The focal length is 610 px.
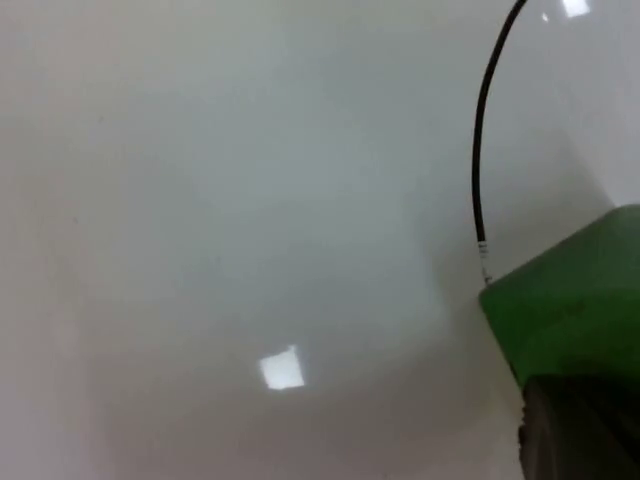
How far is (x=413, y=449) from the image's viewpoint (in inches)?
5.48

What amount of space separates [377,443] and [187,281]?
5.5cm

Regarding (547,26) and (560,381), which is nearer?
(560,381)

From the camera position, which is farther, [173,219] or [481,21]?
[481,21]

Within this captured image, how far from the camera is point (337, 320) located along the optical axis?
0.137 metres

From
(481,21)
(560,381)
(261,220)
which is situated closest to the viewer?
(560,381)

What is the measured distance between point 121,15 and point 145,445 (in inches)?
3.46

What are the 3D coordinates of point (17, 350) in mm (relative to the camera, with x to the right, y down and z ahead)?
(-57, 18, 115)

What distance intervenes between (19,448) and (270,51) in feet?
0.315

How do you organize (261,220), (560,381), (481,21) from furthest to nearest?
(481,21)
(261,220)
(560,381)

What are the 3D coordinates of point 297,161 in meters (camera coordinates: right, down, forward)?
(-0.006, -0.020, 0.138)

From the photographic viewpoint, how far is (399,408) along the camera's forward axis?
0.139m

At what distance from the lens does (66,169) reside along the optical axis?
0.122 meters

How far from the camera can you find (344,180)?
0.142m

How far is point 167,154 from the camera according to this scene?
0.129 metres

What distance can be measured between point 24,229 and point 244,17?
0.065m

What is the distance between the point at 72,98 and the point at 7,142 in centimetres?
1.5

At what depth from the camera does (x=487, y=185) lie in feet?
0.506

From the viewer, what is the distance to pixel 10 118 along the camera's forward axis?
12.0cm

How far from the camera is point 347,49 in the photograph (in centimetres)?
14.6

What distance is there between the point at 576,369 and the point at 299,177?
6.9 centimetres

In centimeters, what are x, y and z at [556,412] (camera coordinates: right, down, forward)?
(3.7, 2.6, 10.0)

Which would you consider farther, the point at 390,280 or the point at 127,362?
the point at 390,280
